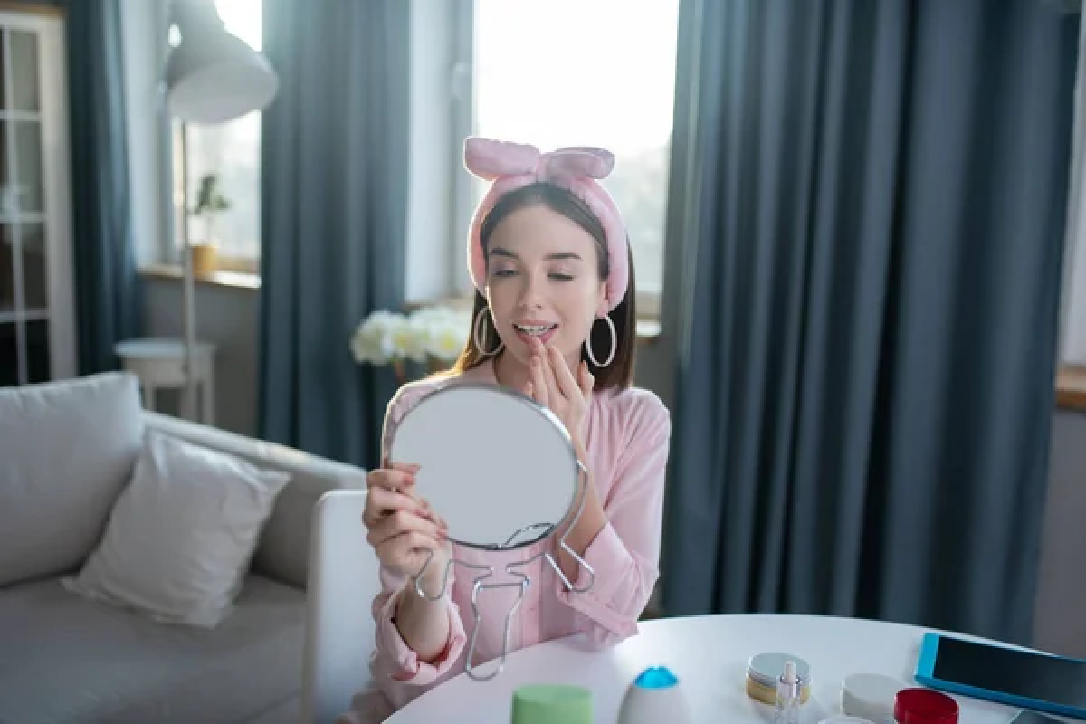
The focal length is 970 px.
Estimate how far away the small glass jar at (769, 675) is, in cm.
104.0
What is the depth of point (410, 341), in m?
2.564
